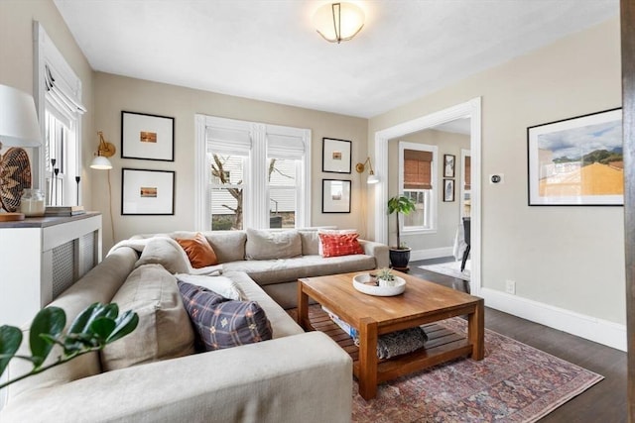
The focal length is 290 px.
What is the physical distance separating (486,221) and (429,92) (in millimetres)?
1824

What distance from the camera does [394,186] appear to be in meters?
5.22

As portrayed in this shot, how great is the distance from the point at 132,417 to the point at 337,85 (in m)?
3.60

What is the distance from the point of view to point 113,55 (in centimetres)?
289

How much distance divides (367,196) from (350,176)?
1.56 feet

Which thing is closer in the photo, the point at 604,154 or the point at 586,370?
the point at 586,370

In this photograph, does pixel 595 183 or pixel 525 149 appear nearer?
pixel 595 183

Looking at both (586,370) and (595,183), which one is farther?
(595,183)

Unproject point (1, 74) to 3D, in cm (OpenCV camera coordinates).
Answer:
(-161, -70, 148)

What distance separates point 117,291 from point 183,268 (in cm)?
79

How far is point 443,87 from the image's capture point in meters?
3.62

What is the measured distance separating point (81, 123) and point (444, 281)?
4.61m

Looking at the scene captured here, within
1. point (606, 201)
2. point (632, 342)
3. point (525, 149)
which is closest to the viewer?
point (632, 342)

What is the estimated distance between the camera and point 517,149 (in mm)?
2889

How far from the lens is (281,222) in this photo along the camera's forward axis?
14.4ft

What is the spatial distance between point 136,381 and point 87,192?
3.02m

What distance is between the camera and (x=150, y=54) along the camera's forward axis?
2871 mm

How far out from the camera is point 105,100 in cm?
328

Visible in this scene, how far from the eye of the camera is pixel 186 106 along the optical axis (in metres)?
3.67

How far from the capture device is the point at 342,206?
4.79 m

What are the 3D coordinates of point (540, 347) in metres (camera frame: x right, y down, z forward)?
(1.74, 1.06, 2.27)

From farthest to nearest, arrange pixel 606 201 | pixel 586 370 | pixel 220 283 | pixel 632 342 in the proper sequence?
pixel 606 201 → pixel 586 370 → pixel 220 283 → pixel 632 342

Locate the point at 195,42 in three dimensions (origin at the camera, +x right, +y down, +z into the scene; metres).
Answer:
(-1.10, -1.54, 2.63)
